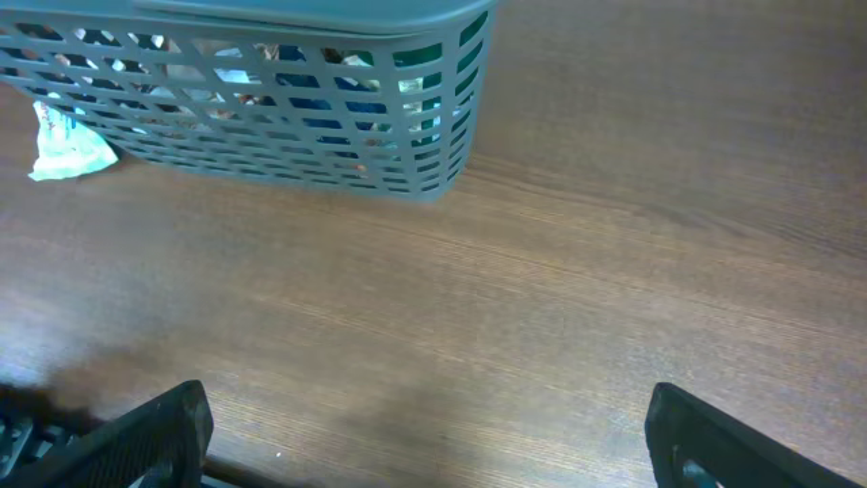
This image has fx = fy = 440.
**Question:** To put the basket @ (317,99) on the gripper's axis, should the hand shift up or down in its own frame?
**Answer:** up

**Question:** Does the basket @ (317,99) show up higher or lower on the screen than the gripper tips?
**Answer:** higher

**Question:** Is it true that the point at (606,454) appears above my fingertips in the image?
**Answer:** no

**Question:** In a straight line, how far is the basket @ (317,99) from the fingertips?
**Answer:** around 23cm

